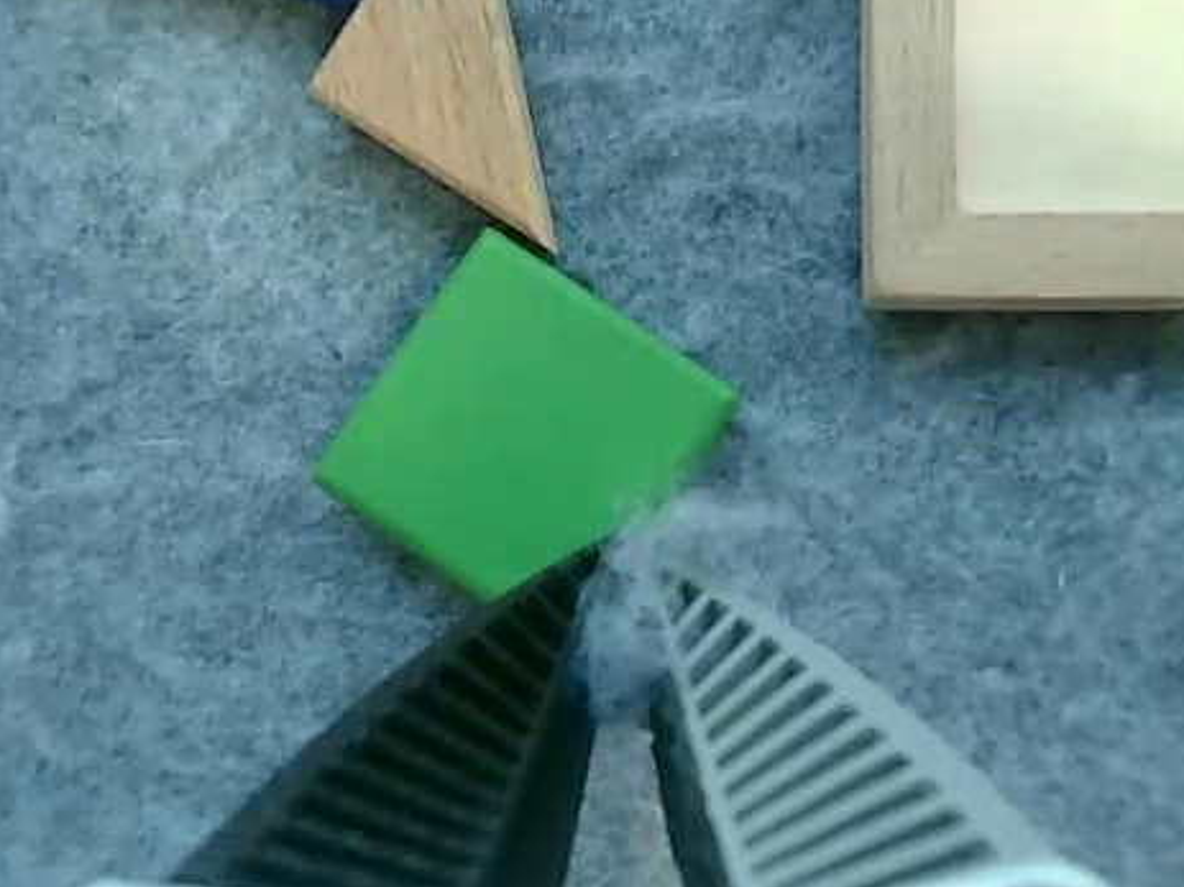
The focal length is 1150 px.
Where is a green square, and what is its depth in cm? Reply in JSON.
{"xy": [522, 415], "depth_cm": 12.9}
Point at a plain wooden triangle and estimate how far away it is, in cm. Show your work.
Pixel: (446, 57)
Opposite edges: (313, 90), (516, 47)
Size in pixels = √((516 − 313)² + (90 − 47)²) = 208 px
Actual size ≈ 2.4 cm
Depth = focal length × actual size / size in pixels = 1150 × 2.4 / 208 = 13.3 cm
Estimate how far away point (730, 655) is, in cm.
10.1
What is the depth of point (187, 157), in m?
0.14
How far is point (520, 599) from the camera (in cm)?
11.5
